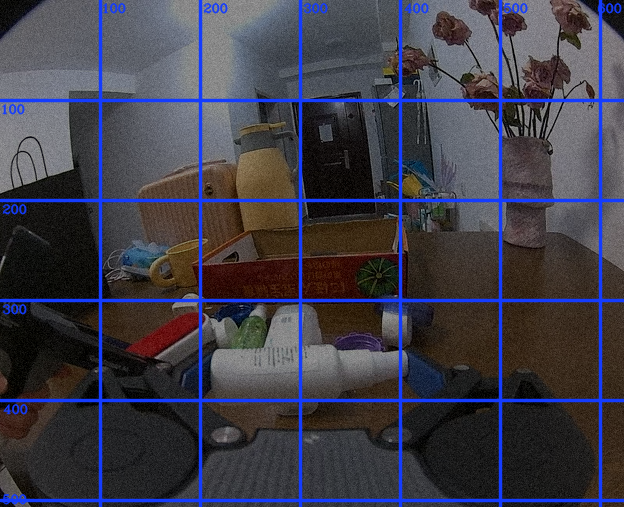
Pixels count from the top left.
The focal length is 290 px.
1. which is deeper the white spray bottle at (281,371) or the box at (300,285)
The box.
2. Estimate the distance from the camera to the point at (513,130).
Approximately 45.3 cm.
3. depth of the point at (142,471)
Approximately 3.8 cm.
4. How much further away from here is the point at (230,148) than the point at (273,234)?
Approximately 205.3 cm.
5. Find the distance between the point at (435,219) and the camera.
Approximately 197.5 cm.
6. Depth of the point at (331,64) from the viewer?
Approximately 368.6 cm.
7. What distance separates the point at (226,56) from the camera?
Approximately 235.7 cm.
